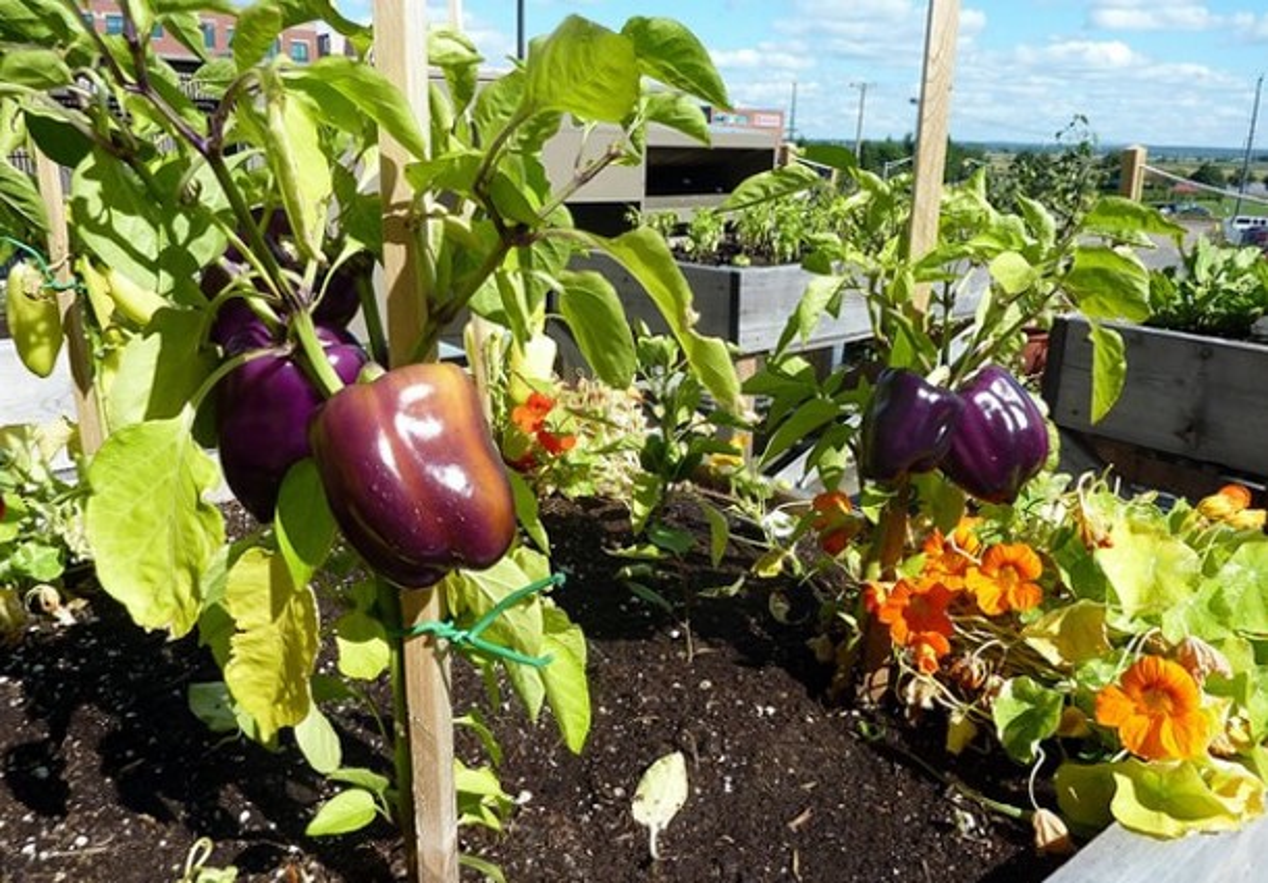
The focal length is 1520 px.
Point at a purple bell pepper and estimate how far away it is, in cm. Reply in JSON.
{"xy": [414, 474], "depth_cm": 65.7}
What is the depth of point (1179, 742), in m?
0.914
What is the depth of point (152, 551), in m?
0.671
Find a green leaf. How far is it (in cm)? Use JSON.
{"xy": [154, 522], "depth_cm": 67.2}
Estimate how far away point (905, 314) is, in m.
1.034
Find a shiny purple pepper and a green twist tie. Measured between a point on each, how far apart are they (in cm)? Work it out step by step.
Shiny purple pepper: at (273, 414), depth: about 70.5 cm
Green twist tie: at (485, 622), depth: about 76.1 cm
Gap in the image plane: about 13.8 cm
Depth gap = 76.1 - 70.5 = 5.6 cm
Distance = sqrt(gap in the image plane^2 + depth gap^2) = sqrt(13.8^2 + 5.6^2) = 14.9 cm
